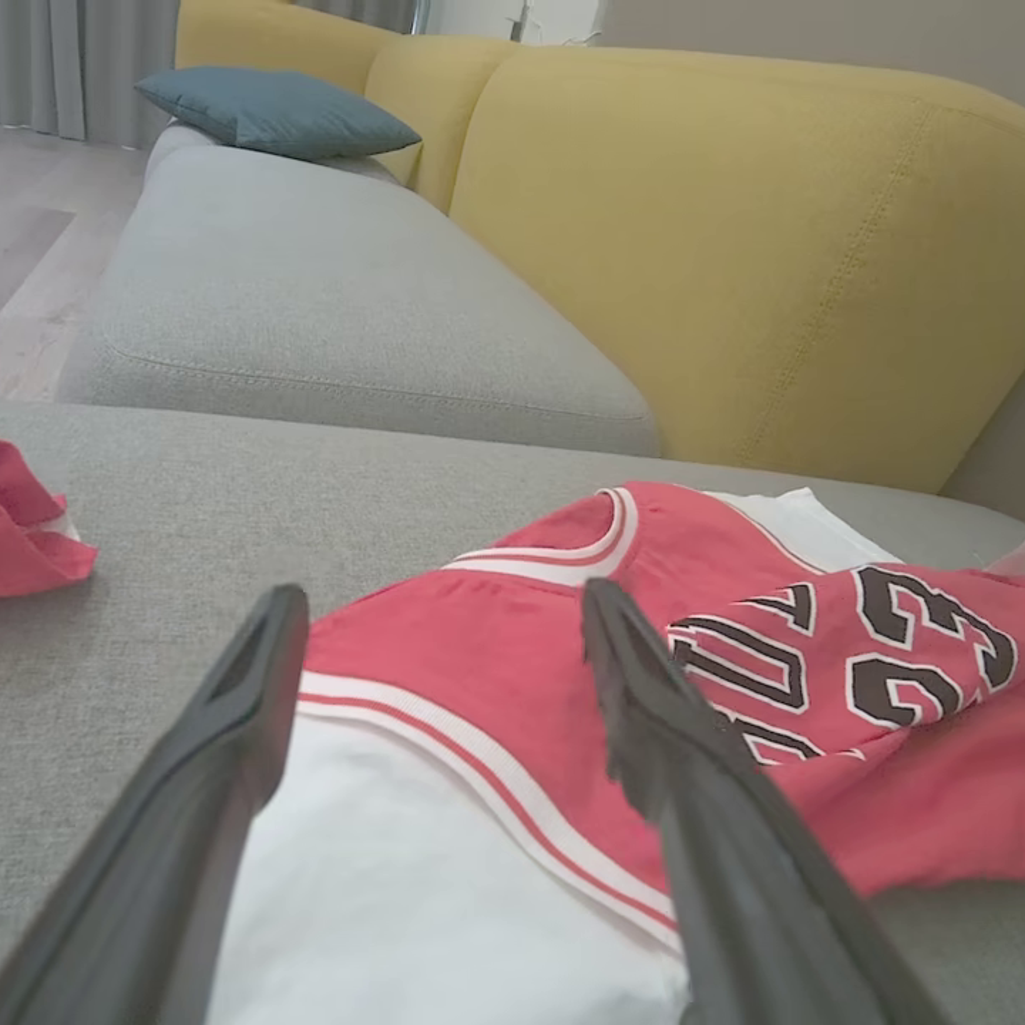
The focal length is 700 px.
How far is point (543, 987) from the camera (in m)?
0.165
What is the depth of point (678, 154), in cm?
78.1
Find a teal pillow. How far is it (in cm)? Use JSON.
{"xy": [272, 111], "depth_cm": 142.7}
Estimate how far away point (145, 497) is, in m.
0.306
